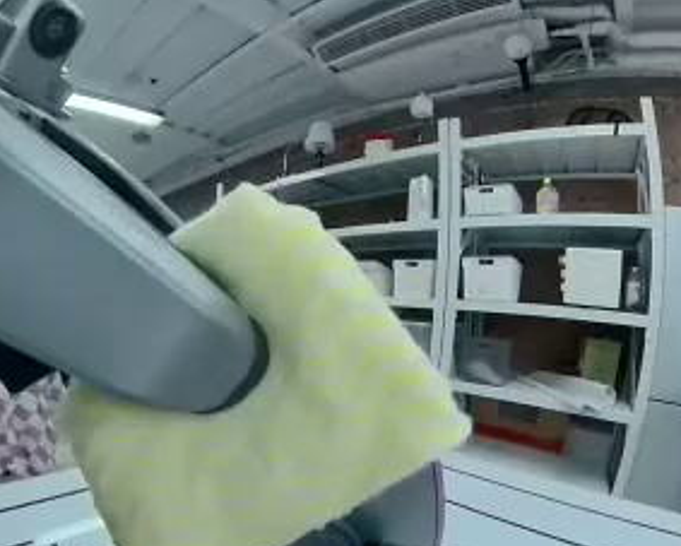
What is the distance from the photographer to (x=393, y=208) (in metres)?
2.878

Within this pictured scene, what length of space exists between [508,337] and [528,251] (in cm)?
56.0

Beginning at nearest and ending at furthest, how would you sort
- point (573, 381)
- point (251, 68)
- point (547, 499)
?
point (547, 499)
point (573, 381)
point (251, 68)

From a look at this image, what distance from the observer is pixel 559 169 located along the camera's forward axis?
7.095ft

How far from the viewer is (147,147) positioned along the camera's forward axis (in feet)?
13.964

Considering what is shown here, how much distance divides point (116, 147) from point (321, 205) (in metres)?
2.916

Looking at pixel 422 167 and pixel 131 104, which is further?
pixel 131 104

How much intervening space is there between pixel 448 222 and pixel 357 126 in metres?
1.618

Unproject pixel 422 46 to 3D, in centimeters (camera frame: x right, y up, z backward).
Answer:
(53.1, 141.9, -223.6)

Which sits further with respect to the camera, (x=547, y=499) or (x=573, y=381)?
(x=573, y=381)

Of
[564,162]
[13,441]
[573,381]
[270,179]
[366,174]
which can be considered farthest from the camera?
[270,179]

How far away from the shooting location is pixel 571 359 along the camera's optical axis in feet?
6.693

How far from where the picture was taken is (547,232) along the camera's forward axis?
1868 millimetres

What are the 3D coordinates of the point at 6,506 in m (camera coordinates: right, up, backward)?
(-0.282, -0.183, -0.183)

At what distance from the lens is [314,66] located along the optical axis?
2664 mm

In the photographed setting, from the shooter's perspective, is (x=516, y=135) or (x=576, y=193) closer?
(x=516, y=135)

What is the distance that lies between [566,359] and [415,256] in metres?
1.227

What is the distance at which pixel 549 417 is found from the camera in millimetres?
1946

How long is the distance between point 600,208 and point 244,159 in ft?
10.953

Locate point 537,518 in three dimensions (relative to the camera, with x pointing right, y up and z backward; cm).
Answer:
(19.1, -20.9, -26.9)

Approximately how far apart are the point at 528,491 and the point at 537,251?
7.362ft

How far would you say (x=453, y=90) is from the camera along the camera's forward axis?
8.532 ft

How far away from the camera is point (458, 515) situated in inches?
10.82
